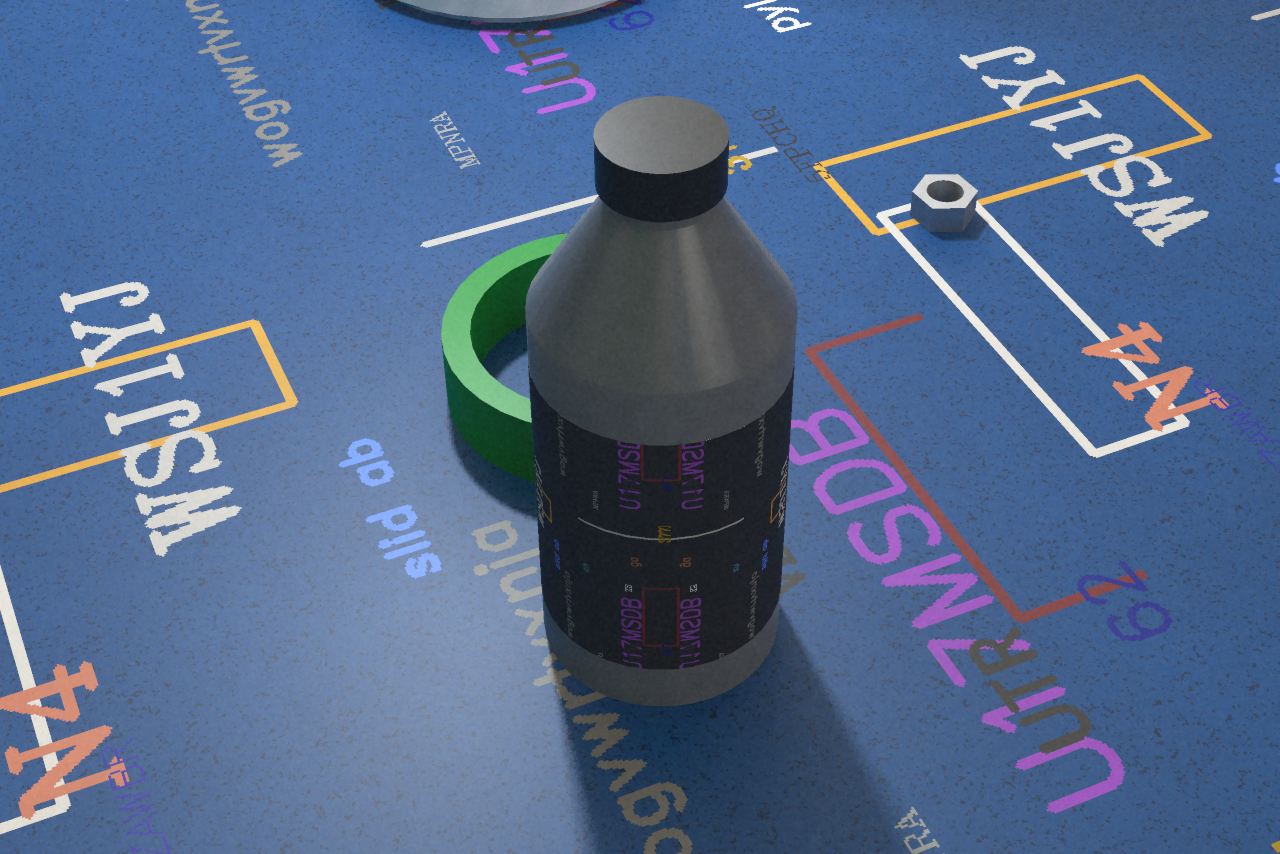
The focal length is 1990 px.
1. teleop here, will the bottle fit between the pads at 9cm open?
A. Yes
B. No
A
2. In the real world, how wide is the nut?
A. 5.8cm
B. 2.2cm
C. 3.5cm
B
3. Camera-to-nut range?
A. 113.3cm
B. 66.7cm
B
